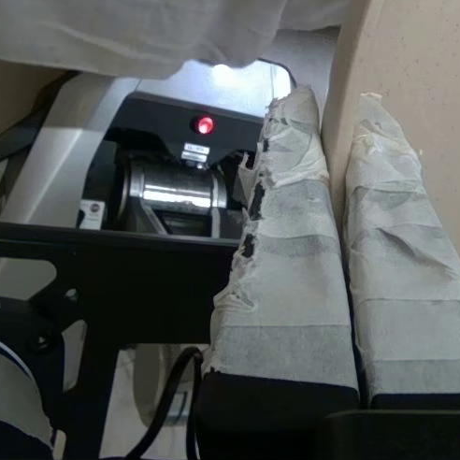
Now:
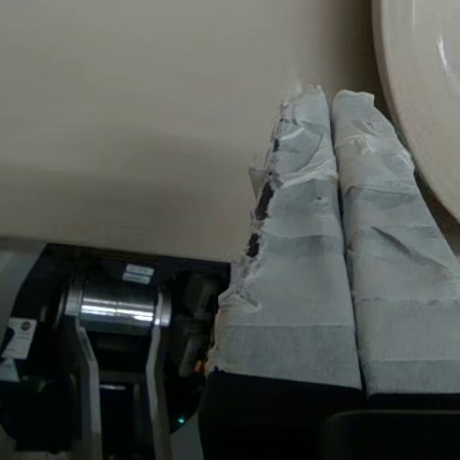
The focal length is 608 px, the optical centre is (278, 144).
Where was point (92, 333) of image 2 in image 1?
[157, 211]
